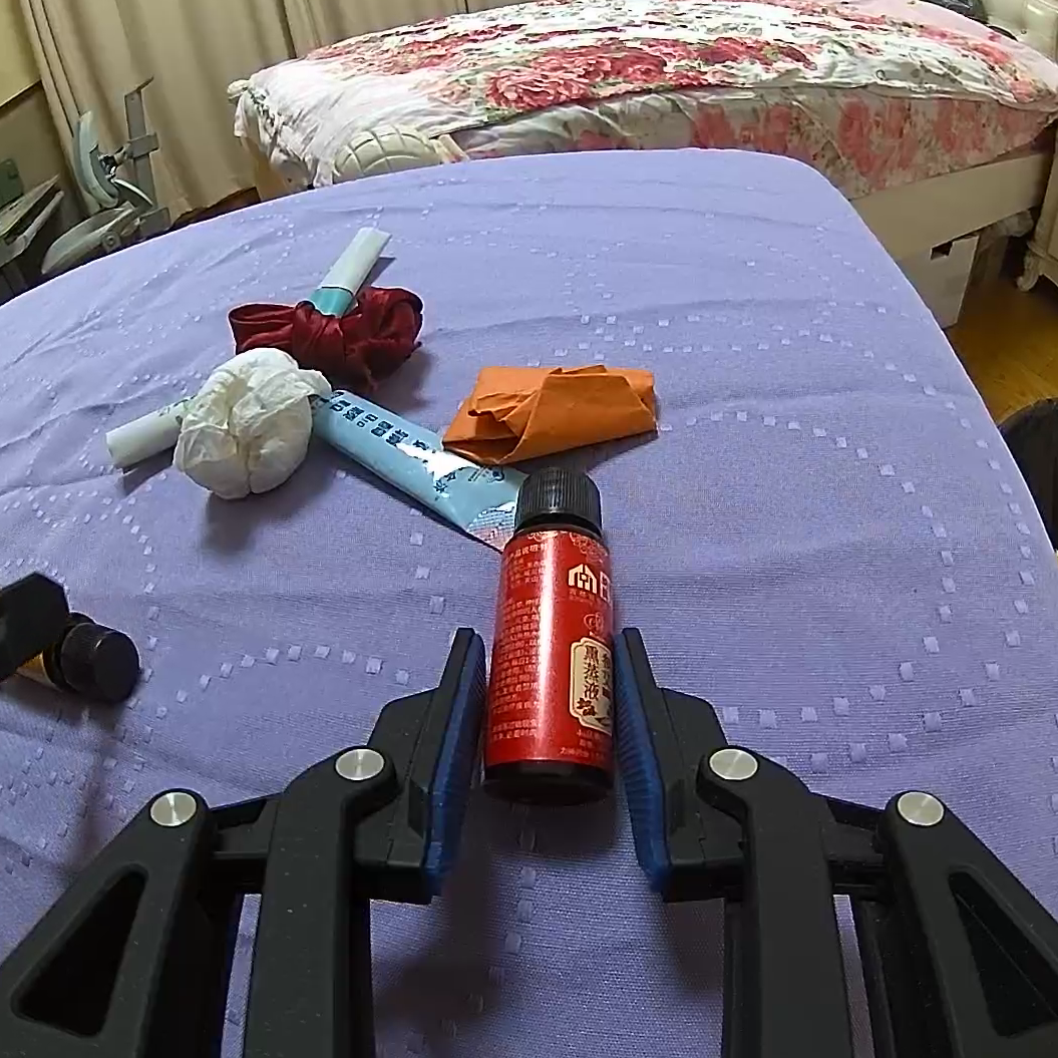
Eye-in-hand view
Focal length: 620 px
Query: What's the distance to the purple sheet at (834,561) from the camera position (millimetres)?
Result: 132 millimetres.
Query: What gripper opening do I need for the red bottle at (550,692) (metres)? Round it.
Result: 0.02 metres.
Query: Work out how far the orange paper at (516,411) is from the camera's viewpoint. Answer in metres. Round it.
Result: 0.16 metres.
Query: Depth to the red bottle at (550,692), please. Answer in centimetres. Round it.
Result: 10 centimetres.
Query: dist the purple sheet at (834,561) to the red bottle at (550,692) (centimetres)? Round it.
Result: 8 centimetres.
